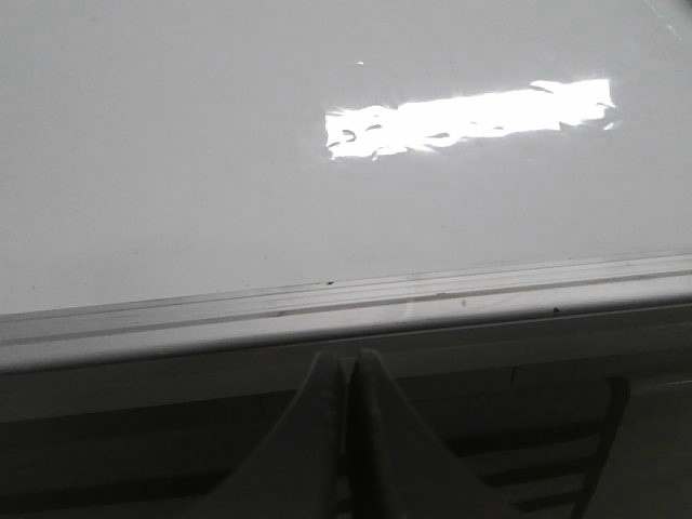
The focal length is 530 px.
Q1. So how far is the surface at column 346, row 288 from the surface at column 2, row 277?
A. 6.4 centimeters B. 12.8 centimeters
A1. B. 12.8 centimeters

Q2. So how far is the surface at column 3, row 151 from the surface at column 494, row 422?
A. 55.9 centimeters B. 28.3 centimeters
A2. B. 28.3 centimeters

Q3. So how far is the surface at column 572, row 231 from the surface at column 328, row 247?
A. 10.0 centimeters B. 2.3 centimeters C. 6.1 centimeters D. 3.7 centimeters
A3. A. 10.0 centimeters

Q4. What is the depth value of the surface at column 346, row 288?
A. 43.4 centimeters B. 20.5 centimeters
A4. B. 20.5 centimeters

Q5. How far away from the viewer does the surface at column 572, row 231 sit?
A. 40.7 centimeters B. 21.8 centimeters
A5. B. 21.8 centimeters

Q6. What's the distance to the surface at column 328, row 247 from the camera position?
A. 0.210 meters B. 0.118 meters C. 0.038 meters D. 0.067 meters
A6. A. 0.210 meters

